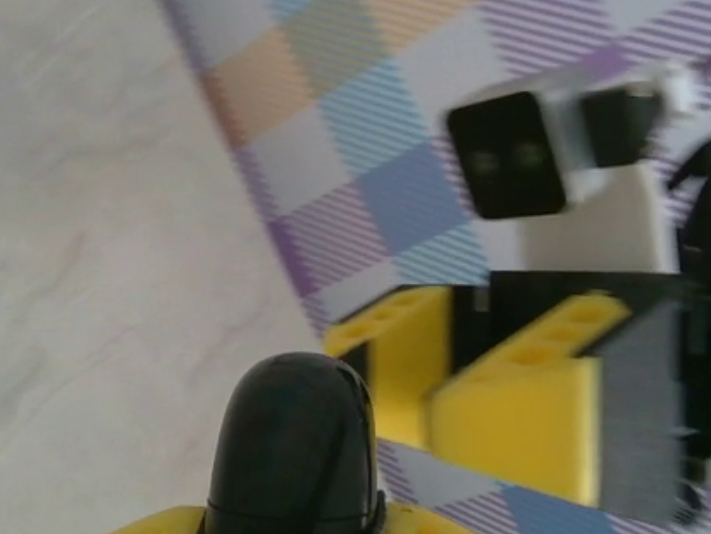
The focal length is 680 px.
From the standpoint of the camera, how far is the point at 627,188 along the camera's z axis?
0.726 ft

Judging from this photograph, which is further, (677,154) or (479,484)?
(479,484)

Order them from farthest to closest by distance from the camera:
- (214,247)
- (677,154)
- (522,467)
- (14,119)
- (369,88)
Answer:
(369,88) → (677,154) → (214,247) → (14,119) → (522,467)

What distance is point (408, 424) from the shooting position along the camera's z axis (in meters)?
0.21

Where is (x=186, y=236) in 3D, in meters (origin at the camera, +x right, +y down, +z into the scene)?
(-0.134, -0.024, 0.529)

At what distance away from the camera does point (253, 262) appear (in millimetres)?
605

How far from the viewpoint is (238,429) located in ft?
0.25

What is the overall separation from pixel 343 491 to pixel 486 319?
0.17m

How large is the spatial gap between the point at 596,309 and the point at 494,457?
0.05m

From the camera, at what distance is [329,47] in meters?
0.68

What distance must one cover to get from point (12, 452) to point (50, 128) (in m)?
0.23

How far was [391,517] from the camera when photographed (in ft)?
0.28

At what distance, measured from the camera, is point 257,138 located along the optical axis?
0.72 meters

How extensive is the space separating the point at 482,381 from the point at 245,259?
0.45m

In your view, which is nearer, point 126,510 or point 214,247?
point 126,510

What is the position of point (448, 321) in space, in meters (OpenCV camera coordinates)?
(0.031, 0.018, 0.230)

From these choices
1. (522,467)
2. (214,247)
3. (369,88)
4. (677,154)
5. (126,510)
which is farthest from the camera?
(369,88)

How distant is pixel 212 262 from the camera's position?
548 mm

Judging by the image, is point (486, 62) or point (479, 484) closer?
point (486, 62)

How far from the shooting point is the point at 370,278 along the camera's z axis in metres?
0.71

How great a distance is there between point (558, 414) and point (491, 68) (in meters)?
0.53

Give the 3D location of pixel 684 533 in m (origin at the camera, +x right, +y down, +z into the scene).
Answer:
(0.307, 0.250, 0.654)

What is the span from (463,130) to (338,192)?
0.48m
